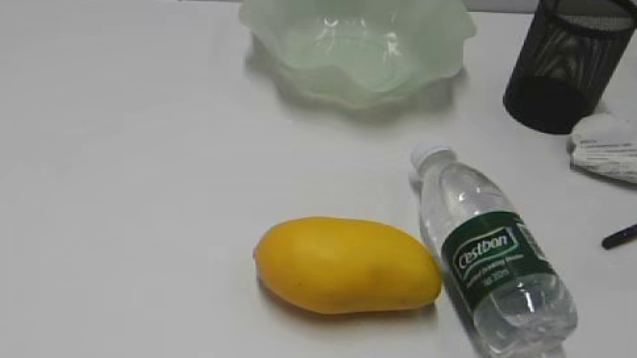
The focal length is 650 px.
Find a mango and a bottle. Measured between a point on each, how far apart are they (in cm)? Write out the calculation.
Mango: at (328, 266), depth: about 39.5 cm
Bottle: at (519, 300), depth: about 39.3 cm
Offset in the image plane: about 11.7 cm
Depth offset = 39.5 - 39.3 = 0.2 cm
Distance = sqrt(offset in the image plane^2 + depth offset^2) = sqrt(11.7^2 + 0.2^2) = 11.7 cm
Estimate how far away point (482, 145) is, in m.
0.560
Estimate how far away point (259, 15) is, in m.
0.600
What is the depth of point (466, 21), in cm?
58.2
